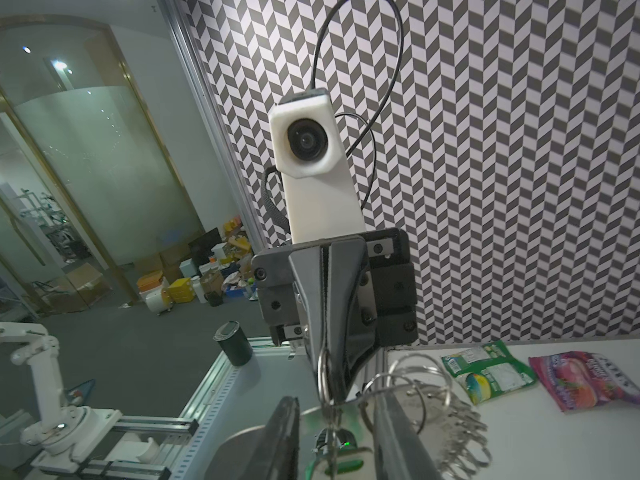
Judging from the image, how far is the purple packet at (589, 382) from the green packet at (486, 369)?
~18.3 centimetres.
Need depth of the purple packet at (589, 382) from the camera.
~52.7 centimetres.
The green packet at (486, 369) and the spot at pixel (459, 116): which of them is farther from the lens?
The green packet at (486, 369).
For this image, determine the depth of the spot at pixel (192, 86).
~56.1 centimetres.
Estimate the distance that separates the spot at pixel (192, 86) and the spot at pixel (535, 97).
~64.6 centimetres.
please estimate depth for the spot at pixel (637, 153)
~48.5 centimetres.
Where along the depth axis is the spot at pixel (562, 423), counting from the camera?
~49.9 centimetres.
Given 40 centimetres, is the spot at pixel (451, 193) nearer the camera than that? Answer yes or no.
No.
